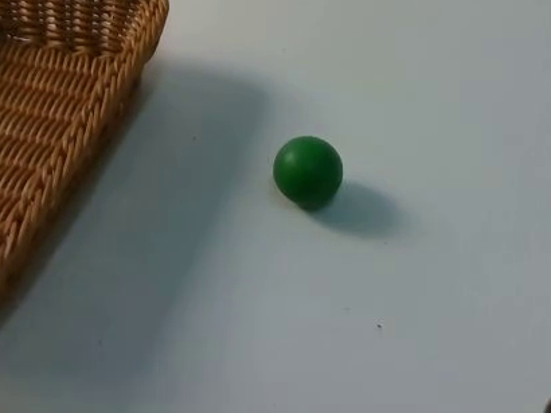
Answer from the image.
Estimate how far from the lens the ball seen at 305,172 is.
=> Approx. 48.7 cm.
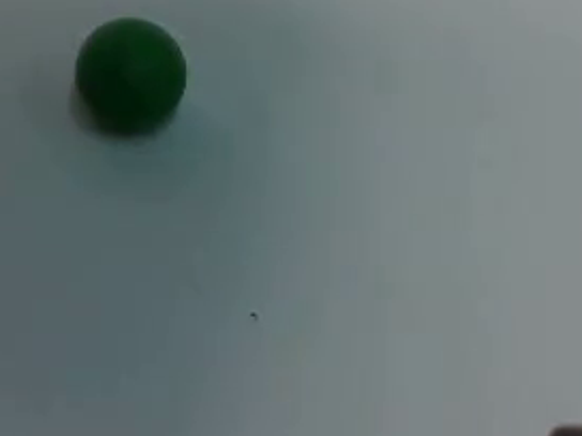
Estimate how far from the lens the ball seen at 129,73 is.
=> Approx. 48.1 cm.
